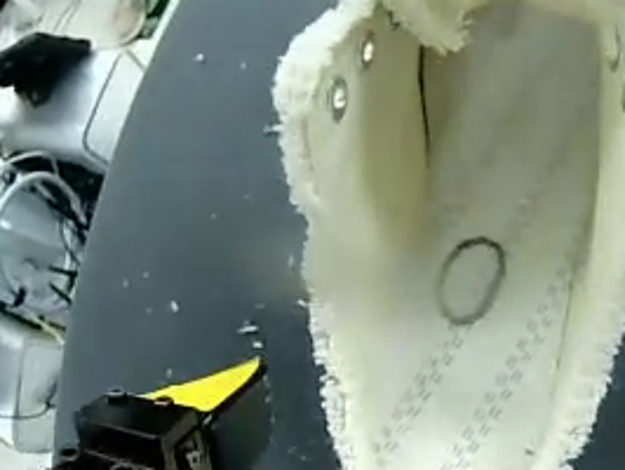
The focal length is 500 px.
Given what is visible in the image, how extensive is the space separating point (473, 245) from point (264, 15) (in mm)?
159

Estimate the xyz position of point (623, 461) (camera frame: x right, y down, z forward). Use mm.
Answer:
(109, 90, 146)

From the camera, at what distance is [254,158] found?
0.715ft

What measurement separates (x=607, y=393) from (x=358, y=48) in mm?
149

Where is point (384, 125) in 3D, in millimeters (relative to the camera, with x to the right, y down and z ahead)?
(21, -33, 145)

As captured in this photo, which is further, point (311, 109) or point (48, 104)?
point (48, 104)

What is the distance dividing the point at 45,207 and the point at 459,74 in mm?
976

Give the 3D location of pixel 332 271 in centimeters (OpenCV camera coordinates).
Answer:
(0.5, 0.9, 12.7)

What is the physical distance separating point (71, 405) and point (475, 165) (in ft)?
0.724

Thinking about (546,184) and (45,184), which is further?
(45,184)

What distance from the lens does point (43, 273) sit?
0.873 m

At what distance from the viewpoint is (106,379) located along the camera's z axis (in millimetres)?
213

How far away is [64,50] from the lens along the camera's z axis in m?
0.815

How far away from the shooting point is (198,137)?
0.230 metres

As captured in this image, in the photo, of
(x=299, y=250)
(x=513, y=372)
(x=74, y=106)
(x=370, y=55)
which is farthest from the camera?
(x=74, y=106)

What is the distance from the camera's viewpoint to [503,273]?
0.170 m

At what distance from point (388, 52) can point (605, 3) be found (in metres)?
0.065

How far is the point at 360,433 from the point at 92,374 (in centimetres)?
14.7

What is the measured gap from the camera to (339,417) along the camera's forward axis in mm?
133

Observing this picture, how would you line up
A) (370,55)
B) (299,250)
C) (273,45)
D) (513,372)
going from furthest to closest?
(273,45) > (299,250) > (513,372) > (370,55)

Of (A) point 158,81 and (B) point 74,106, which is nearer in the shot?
(A) point 158,81

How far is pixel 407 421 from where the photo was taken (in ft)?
0.543

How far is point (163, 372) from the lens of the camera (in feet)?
0.675
